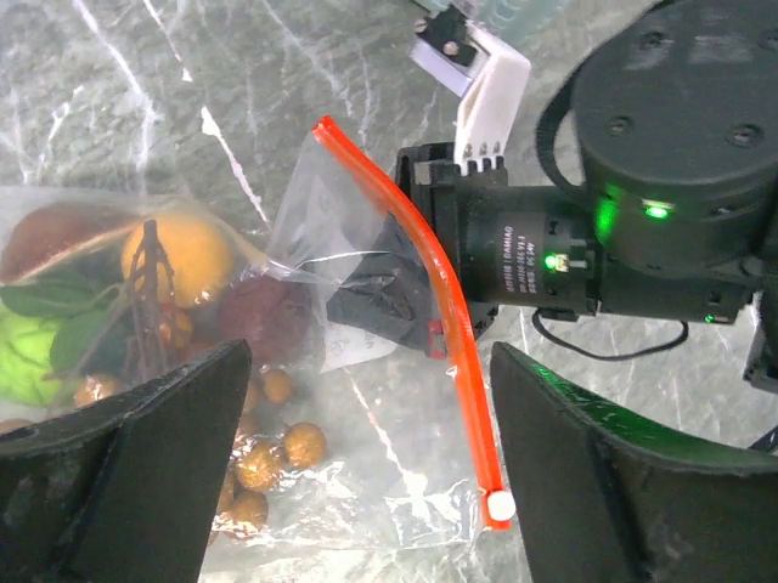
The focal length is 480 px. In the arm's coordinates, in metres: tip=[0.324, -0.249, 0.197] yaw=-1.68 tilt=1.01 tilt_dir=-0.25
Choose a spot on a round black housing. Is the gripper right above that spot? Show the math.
Round black housing: pixel (681, 146)
Going straight down, the gripper lands at: (334, 354)
Gap right in the image ≈ 0.059 m
Gap up in the image ≈ 0.050 m
Image right, in the arm's axes = (cos(yaw), sin(yaw)) = (cos(-1.68), sin(-1.68)) = (-0.109, -0.994)
Image up, in the arm's axes = (-sin(yaw), cos(yaw)) = (0.994, -0.109)
Move = gap right × image right + gap up × image up = 0.059 × (-0.109, -0.994) + 0.050 × (0.994, -0.109) = (0.043, -0.064) m
Goal = tip + move = (0.324, -0.249) + (0.043, -0.064) = (0.367, -0.313) m
Length of the move = √(0.043² + (-0.064)²) = 0.077 m
Lined up (within 0.02 m)? 0.077 ≥ 0.02, so no
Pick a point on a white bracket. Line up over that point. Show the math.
White bracket: pixel (492, 103)
Going straight down, the gripper lands at: (334, 354)
Gap right in the image ≈ 0.052 m
Gap up in the image ≈ 0.109 m
Image right, in the arm's axes = (cos(yaw), sin(yaw)) = (cos(-1.68), sin(-1.68)) = (-0.109, -0.994)
Image up, in the arm's axes = (-sin(yaw), cos(yaw)) = (0.994, -0.109)
Move = gap right × image right + gap up × image up = 0.052 × (-0.109, -0.994) + 0.109 × (0.994, -0.109) = (0.103, -0.064) m
Goal = tip + move = (0.324, -0.249) + (0.103, -0.064) = (0.427, -0.313) m
Length of the move = √(0.103² + (-0.064)²) = 0.121 m
Lined up before moving (within 0.02 m)? 0.121 ≥ 0.02, so no
